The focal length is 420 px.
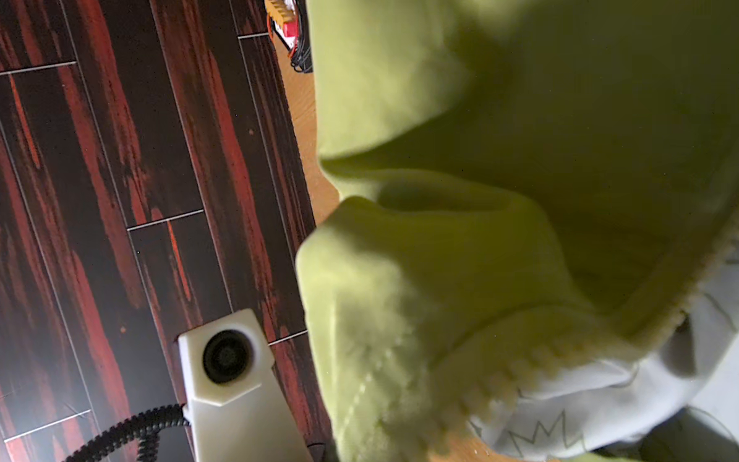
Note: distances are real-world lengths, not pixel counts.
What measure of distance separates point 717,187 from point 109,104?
678 millimetres

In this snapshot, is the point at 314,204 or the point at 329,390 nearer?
the point at 329,390

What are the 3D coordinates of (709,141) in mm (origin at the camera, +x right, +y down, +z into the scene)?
(83, -21, 106)

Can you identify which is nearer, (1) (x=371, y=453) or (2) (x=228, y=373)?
(1) (x=371, y=453)

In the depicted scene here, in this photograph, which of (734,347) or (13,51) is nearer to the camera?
(734,347)

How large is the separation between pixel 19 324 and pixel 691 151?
0.742 metres

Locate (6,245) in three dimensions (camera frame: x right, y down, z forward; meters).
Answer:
(-0.503, 0.019, 0.544)

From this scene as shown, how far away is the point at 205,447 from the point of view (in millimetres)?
164

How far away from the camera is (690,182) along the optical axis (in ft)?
0.358

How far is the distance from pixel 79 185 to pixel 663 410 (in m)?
0.680

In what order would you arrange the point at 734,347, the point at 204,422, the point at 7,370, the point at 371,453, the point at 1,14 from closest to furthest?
the point at 371,453 < the point at 734,347 < the point at 204,422 < the point at 1,14 < the point at 7,370

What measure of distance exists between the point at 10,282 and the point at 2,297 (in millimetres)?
21

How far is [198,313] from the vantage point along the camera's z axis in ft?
2.106

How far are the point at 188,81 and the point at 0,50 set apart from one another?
9.37 inches

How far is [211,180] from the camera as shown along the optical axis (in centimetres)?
63.3

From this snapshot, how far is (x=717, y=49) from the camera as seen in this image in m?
0.100

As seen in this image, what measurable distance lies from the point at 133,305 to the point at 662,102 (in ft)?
2.206

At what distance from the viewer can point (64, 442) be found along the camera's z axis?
0.589 meters

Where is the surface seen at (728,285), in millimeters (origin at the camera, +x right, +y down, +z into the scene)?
(86, 12, 104)

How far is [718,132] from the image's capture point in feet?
0.341

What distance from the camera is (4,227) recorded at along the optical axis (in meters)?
0.542

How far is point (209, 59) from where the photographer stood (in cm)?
61.8

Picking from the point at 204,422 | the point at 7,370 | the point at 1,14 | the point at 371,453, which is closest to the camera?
the point at 371,453
